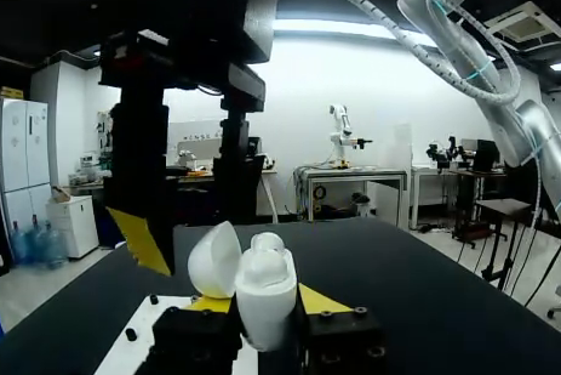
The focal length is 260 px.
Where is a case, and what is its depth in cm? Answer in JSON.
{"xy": [265, 296], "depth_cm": 8.3}
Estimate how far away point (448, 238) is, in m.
2.317
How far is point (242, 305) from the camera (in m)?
0.086
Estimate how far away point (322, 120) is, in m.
3.020
